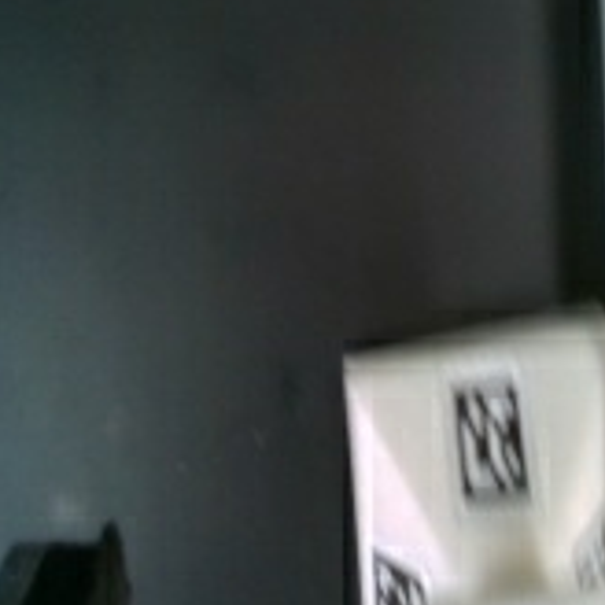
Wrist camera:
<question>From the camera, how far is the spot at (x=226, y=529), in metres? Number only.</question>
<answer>0.210</answer>
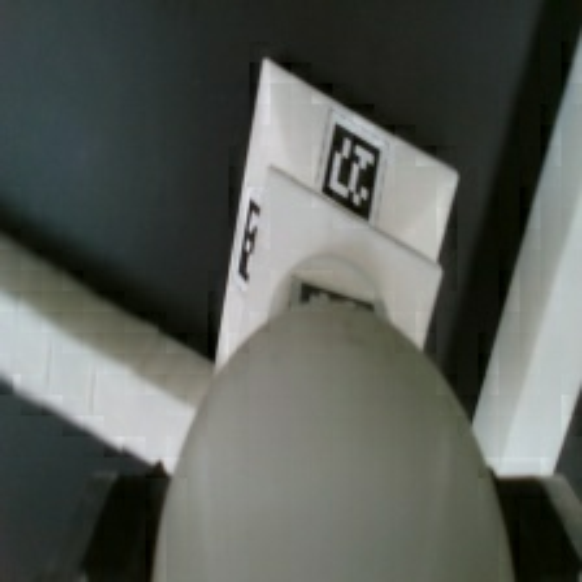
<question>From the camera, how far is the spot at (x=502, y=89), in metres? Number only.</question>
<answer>0.174</answer>
